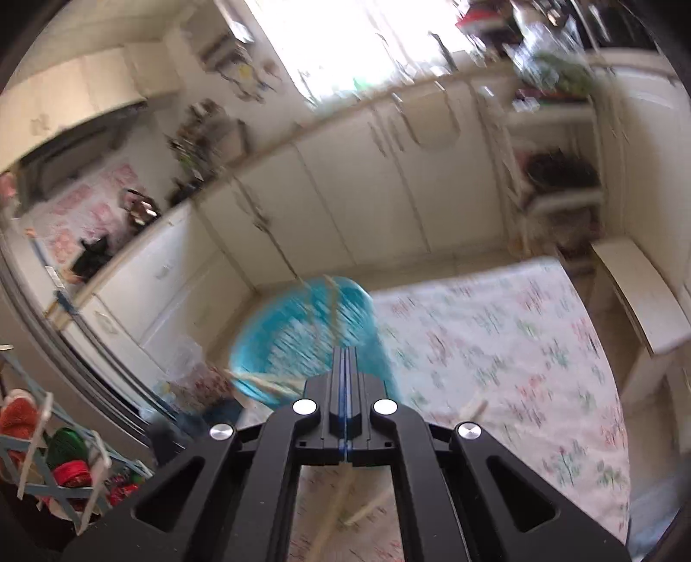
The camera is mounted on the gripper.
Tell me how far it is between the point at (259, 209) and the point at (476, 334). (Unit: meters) I'd say 1.178 meters.
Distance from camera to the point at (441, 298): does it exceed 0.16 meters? yes
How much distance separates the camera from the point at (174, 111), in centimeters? 137.0 centimeters, roughly.
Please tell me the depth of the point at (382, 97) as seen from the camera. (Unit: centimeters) It's about 76.0 centimeters away.
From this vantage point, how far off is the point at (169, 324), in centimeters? Somewhere near 109.5 centimeters.
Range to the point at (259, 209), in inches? 48.1 inches from the camera.
